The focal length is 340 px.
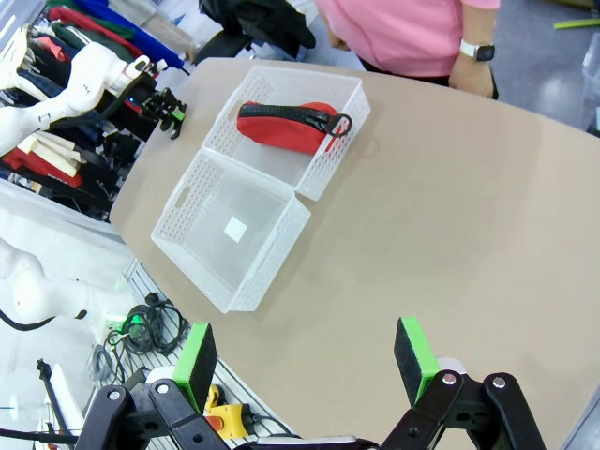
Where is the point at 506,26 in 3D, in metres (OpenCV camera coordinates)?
(1.153, -1.145, 1.404)

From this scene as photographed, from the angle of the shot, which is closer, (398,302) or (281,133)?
(398,302)

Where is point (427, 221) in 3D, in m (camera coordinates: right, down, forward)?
(0.179, -0.014, 0.455)

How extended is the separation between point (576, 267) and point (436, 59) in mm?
455

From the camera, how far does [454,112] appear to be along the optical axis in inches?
18.93

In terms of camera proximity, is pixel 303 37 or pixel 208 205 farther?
pixel 303 37

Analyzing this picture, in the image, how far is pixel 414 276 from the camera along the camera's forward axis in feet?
1.449

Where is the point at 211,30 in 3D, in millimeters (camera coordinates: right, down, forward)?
(-875, -1980, 2875)

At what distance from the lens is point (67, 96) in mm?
641

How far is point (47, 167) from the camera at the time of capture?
5.315 feet

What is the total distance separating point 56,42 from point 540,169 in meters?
2.024

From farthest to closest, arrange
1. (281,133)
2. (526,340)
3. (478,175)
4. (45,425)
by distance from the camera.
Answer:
1. (45,425)
2. (281,133)
3. (478,175)
4. (526,340)

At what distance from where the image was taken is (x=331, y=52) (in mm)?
2028

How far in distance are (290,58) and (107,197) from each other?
200.3 centimetres

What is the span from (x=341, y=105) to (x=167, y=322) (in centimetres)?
70.5

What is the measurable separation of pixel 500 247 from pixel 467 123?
202mm

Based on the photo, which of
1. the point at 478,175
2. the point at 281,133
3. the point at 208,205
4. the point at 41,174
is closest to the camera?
the point at 478,175

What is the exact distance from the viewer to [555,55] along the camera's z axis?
121.4 cm

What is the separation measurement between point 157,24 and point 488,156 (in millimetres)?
3217

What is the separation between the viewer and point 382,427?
393 millimetres

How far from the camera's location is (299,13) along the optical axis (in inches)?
73.62

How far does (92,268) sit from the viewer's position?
6.136 feet

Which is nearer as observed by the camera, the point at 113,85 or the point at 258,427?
the point at 258,427
